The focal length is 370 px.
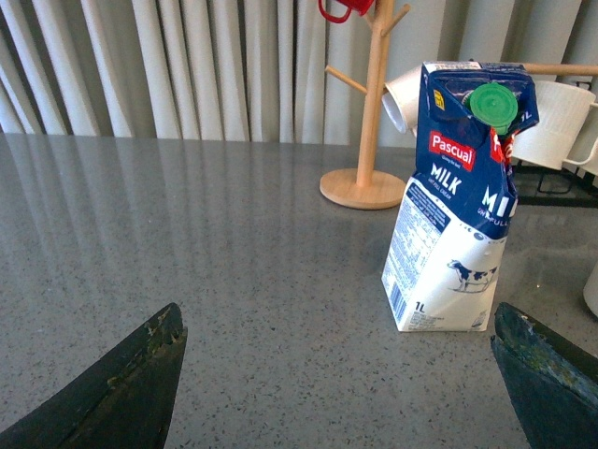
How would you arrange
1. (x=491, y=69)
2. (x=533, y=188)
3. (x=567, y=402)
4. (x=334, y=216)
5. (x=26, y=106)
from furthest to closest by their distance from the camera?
(x=26, y=106) → (x=533, y=188) → (x=334, y=216) → (x=491, y=69) → (x=567, y=402)

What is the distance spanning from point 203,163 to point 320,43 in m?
0.294

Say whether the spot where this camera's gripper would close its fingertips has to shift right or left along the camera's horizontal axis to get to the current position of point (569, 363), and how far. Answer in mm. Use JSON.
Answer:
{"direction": "right", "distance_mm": 45}

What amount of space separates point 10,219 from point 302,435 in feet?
1.453

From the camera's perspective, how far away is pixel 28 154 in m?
0.661

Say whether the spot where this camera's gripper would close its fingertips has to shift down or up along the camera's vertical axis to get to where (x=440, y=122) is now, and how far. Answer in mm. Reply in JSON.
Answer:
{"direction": "up", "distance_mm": 95}

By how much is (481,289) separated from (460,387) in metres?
0.069

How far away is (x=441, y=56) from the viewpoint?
2.207ft

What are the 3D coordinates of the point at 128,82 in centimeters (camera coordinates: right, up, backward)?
(-33.6, 29.0, -72.8)

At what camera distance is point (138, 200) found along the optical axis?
50.6cm

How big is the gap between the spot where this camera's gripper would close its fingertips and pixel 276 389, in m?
0.172

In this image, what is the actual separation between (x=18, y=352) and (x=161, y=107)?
568 millimetres

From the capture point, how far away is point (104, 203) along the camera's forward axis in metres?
0.498

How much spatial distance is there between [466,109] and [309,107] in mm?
517

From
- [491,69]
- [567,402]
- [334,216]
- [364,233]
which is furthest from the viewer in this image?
[334,216]

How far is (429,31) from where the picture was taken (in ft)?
2.074

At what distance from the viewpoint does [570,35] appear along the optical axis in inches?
24.93

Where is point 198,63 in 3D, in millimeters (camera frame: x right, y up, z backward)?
(-183, 305, -677)

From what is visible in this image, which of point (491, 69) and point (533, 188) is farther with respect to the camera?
point (533, 188)

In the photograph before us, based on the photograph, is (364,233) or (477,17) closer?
(364,233)

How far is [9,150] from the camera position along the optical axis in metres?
0.685

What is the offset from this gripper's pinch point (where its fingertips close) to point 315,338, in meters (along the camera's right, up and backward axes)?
(0.004, -0.063, -0.190)

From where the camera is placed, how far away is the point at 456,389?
0.252m

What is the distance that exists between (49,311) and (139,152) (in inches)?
17.55

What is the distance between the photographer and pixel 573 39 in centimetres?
64.0

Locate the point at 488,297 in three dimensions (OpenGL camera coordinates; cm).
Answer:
(14.0, -5.0, -27.4)
